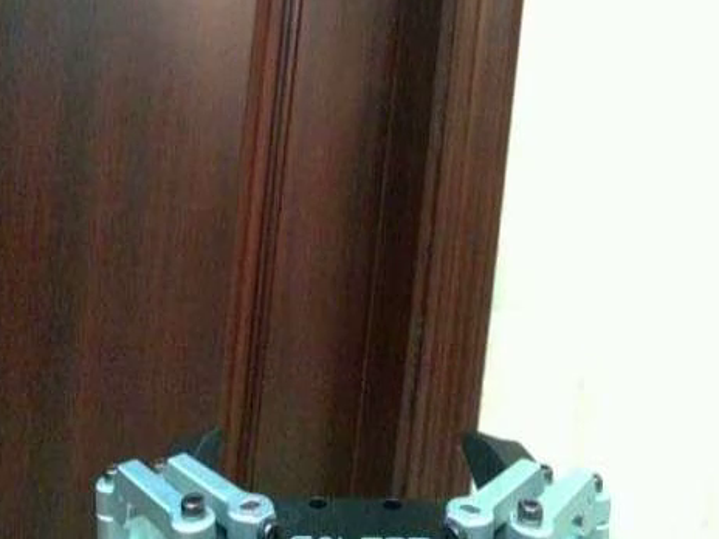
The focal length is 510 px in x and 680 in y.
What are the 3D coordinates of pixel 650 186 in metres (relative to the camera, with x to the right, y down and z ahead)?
(0.333, -0.071, 0.604)

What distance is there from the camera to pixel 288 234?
22.41 inches

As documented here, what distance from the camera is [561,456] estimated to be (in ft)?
1.891

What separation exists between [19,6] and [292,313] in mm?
356

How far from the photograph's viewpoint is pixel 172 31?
51.1 centimetres

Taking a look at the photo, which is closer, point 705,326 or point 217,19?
point 217,19

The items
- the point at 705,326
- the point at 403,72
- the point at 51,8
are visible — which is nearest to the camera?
the point at 51,8

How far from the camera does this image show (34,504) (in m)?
0.492

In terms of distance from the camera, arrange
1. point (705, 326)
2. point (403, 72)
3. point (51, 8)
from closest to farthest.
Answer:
1. point (51, 8)
2. point (403, 72)
3. point (705, 326)

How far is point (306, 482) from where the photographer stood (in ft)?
1.931

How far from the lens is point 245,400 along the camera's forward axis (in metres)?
0.564

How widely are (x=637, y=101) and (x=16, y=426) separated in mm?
717

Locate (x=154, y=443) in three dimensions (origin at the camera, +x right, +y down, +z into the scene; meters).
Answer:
(-0.222, 0.142, 0.531)

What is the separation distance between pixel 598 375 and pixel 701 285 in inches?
6.64

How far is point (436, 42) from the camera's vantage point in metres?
0.514

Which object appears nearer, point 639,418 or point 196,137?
point 196,137

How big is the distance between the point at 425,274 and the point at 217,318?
227mm

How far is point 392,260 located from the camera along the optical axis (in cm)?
55.7

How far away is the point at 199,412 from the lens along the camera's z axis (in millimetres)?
546

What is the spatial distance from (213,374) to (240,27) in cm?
28.5

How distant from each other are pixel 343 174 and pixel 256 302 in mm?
149

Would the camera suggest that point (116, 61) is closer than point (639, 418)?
Yes

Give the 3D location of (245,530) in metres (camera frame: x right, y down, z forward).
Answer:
(-0.029, 0.051, 0.129)
